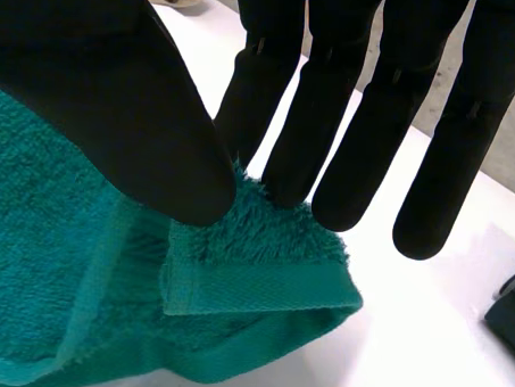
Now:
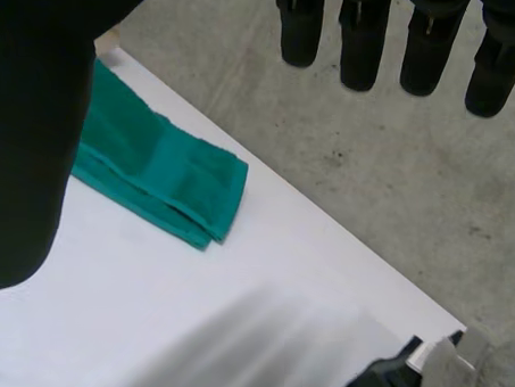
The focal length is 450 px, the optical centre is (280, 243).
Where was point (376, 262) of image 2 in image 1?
[483, 177]
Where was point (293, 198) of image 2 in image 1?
hidden
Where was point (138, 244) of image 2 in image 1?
hidden
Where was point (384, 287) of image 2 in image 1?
[497, 200]
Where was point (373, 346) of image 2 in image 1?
[506, 252]
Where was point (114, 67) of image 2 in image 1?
[207, 11]
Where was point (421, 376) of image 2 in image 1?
out of view
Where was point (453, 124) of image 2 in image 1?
out of view
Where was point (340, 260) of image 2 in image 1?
hidden
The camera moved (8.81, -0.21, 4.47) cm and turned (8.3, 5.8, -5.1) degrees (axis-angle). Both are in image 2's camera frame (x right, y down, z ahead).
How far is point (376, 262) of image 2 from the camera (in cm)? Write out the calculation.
Same point in image 1: (483, 177)
Lens distortion: small
Without the rotation = (483, 177) rotated by (-8.3, -5.8, 5.1) degrees = (431, 259)
Shift in x = 431 - 376 = 55 px
Pixels from centre = 431 - 280 = 151 px
Depth = (focal length * move right - pixels from centre * move ahead) / shift = (450 * 8.81 - 151 * 4.47) / 55 = (3964.5 - 674.97) / 55 = 3289.53 / 55 = 59.8 cm
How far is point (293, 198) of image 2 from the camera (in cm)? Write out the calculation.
Same point in image 1: hidden, so can't triangulate
Estimated depth ≈ 57.4 cm
